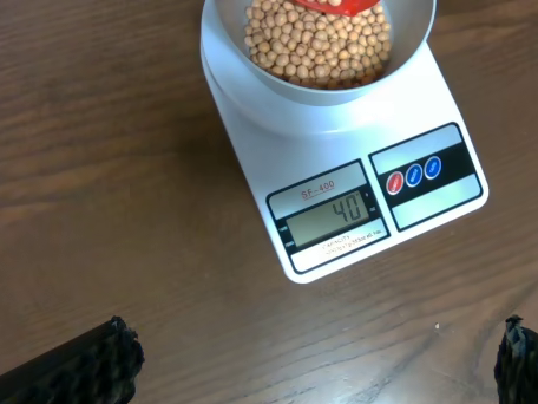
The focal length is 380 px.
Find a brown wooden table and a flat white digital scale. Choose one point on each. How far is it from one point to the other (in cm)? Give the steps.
Brown wooden table: pixel (59, 177), depth ≈ 25.5 cm
Flat white digital scale: pixel (266, 149), depth ≈ 24.5 cm
Offset in the image plane ≈ 14.2 cm
Depth offset = 25.5 − 24.5 = 1.0 cm
Straight-line distance = √(offset in the image plane² + depth offset²) = √(14.2² + 1.0²) = 14.2 cm
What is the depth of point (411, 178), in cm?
25.8
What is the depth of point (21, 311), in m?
0.242
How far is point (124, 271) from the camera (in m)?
0.251
